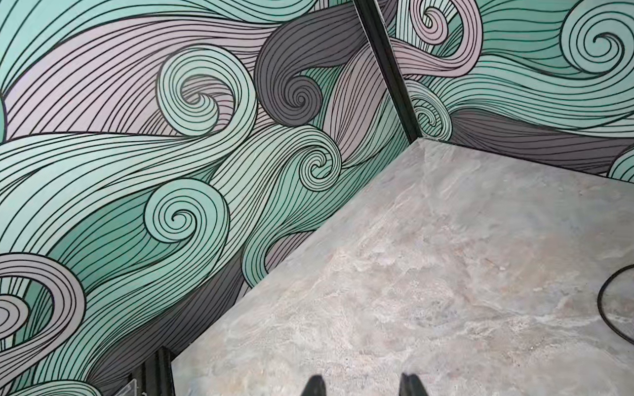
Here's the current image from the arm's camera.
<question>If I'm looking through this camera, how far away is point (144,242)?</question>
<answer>Roughly 0.675 m from the viewpoint.</answer>
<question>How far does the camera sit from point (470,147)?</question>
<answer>Roughly 0.717 m from the viewpoint.</answer>
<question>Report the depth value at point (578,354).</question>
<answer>Maybe 0.325 m.</answer>
